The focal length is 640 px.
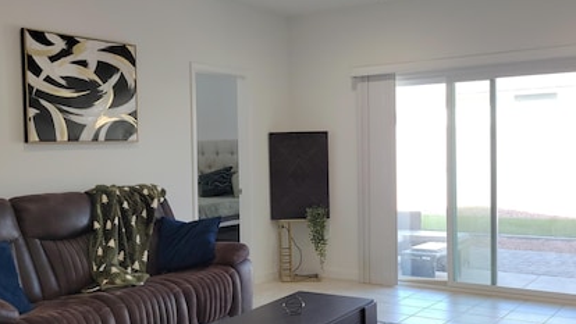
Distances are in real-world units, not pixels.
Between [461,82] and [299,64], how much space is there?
1705 mm

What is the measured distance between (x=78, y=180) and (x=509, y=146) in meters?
3.64

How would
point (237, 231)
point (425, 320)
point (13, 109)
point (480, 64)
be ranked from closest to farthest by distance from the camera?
point (13, 109)
point (425, 320)
point (480, 64)
point (237, 231)

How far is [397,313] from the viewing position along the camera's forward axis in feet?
16.7

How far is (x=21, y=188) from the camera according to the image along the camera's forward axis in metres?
4.12

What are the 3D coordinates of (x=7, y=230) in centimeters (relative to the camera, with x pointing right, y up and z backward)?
(-163, -40, -366)

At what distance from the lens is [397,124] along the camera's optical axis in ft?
20.4

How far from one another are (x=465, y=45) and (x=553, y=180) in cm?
140

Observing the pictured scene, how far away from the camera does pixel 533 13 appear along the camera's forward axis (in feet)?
17.9

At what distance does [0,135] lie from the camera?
3.99 metres

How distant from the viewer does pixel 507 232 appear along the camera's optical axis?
572cm

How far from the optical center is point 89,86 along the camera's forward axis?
4.52 meters

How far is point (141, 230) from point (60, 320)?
1.26m

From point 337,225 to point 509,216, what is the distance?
1.66m

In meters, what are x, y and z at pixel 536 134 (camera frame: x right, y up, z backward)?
(2.12, 0.24, -5.56)

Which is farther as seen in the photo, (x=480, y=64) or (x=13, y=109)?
(x=480, y=64)

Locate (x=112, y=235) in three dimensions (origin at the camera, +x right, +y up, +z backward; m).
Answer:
(-1.16, -0.49, -4.16)

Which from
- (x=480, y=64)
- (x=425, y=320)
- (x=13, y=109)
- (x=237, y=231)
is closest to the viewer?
(x=13, y=109)

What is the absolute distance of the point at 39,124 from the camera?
4.18 metres

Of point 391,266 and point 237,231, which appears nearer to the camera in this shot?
point 391,266

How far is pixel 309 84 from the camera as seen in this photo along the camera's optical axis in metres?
6.66

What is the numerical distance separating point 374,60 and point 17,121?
3.45 meters

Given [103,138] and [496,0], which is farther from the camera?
[496,0]
